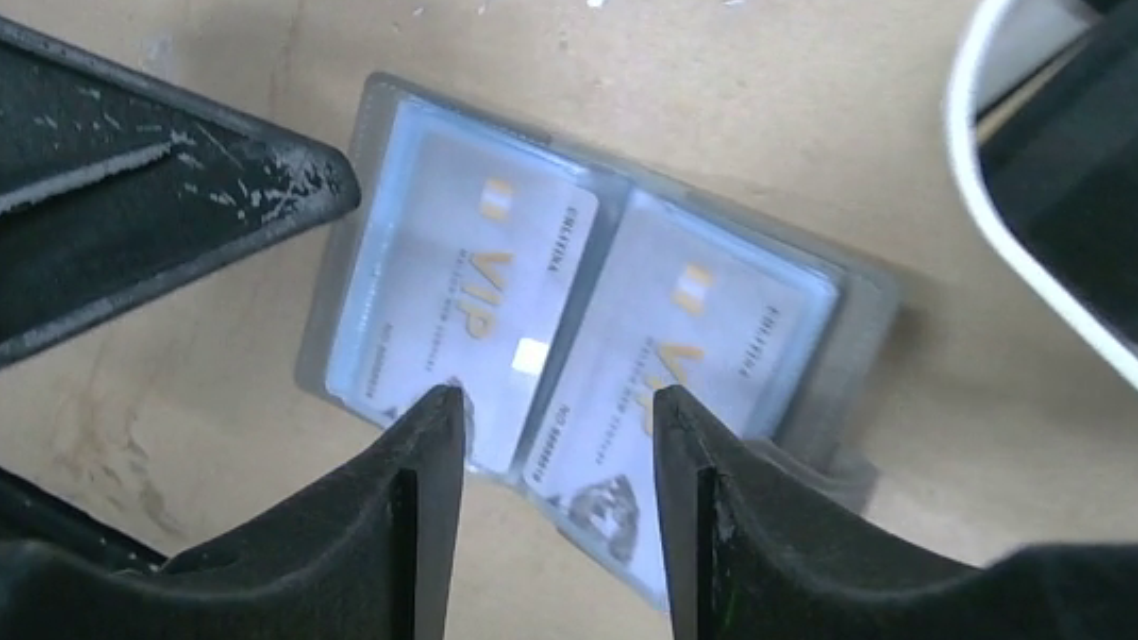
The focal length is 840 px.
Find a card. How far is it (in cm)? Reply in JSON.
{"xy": [694, 309], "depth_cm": 20.7}
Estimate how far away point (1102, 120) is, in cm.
16.9
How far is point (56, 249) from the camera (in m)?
0.144
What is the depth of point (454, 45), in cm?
23.7
